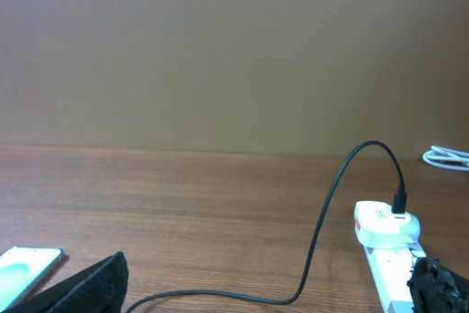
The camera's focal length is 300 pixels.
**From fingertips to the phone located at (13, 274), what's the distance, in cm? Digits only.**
36.6

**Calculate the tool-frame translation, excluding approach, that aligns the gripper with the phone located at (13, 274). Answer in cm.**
28.0 left; 17.1 down

